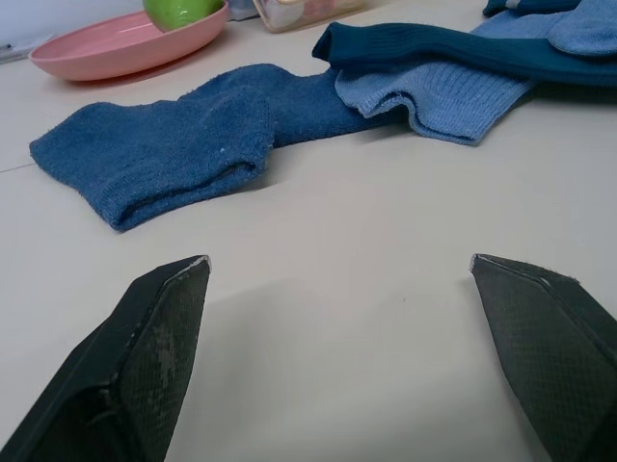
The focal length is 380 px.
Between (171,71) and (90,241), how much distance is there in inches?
8.94

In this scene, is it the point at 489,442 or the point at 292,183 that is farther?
the point at 292,183

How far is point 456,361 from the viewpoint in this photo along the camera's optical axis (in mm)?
92

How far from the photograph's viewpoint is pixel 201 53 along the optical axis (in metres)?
0.365

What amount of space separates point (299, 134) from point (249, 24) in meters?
0.308

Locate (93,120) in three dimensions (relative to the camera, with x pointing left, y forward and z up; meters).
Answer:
(0.124, 0.223, 0.065)

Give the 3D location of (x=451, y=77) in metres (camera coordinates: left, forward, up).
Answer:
(-0.073, 0.190, 0.077)

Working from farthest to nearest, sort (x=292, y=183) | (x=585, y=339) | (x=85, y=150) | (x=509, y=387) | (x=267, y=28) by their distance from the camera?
1. (x=267, y=28)
2. (x=85, y=150)
3. (x=292, y=183)
4. (x=509, y=387)
5. (x=585, y=339)

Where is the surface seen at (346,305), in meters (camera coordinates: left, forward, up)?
(-0.012, 0.111, -0.022)

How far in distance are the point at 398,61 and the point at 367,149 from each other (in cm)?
6.3

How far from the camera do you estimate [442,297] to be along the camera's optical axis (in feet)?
0.349

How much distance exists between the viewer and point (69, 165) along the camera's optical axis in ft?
0.674

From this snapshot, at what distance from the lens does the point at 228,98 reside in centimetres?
18.0

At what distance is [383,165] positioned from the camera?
0.166 m

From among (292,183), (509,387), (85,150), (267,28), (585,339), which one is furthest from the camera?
(267,28)

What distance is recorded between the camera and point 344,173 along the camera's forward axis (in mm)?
166

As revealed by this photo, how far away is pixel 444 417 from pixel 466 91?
0.155 meters

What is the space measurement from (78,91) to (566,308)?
399mm

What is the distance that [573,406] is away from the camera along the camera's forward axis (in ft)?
0.207

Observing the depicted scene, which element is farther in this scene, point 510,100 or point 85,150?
point 85,150

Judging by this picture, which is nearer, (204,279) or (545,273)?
(545,273)

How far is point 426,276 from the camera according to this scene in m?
0.113

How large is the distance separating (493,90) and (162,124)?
172 millimetres
